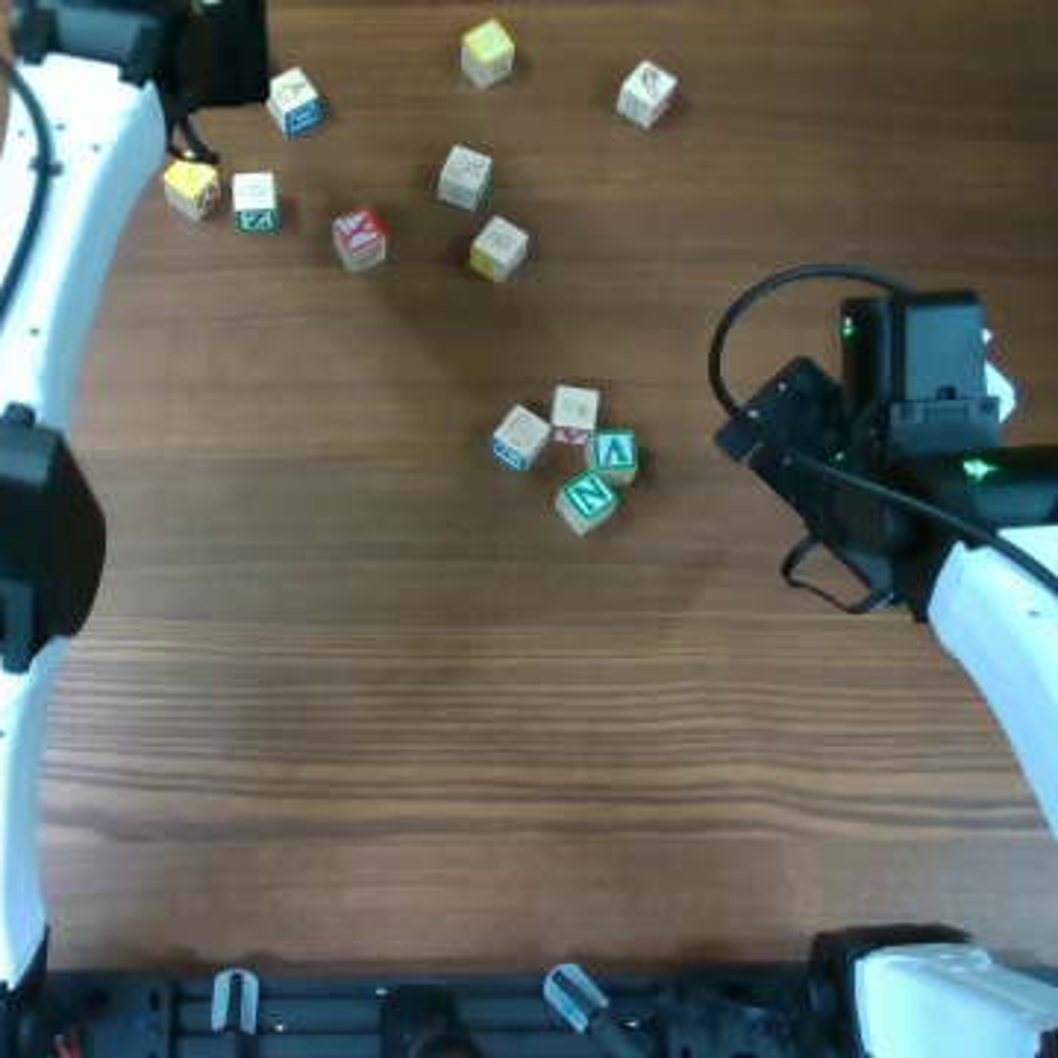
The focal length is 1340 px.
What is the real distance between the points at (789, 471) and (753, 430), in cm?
3.7
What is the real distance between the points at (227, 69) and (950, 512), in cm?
47.8
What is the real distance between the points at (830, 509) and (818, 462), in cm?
4.3
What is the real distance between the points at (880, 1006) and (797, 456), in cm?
28.5
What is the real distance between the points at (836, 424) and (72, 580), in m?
0.421
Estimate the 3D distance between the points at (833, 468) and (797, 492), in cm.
4.6
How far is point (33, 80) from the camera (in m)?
0.602
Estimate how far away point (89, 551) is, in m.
0.611
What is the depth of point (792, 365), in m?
0.752
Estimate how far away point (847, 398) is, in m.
0.650
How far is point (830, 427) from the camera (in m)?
0.734
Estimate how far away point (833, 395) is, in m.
0.732
